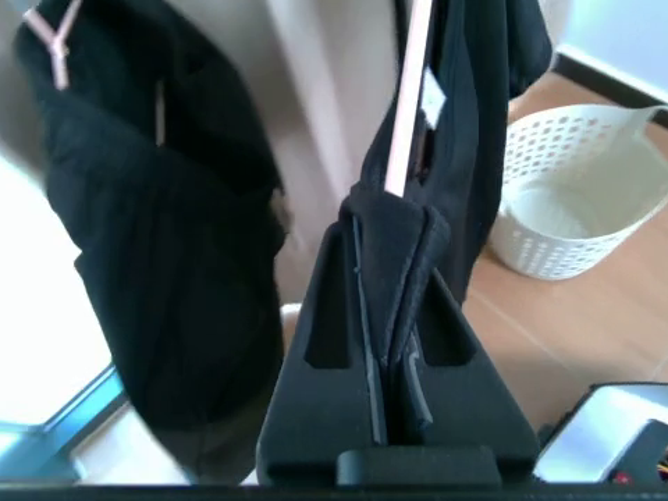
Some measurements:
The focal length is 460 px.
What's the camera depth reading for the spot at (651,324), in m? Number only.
1.147
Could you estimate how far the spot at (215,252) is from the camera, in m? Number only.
0.345
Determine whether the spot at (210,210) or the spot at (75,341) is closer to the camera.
spot at (210,210)
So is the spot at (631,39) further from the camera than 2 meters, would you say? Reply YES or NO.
NO.
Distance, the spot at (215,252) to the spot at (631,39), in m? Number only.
1.523
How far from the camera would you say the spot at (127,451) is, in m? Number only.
1.266
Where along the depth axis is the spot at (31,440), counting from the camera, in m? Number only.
1.185
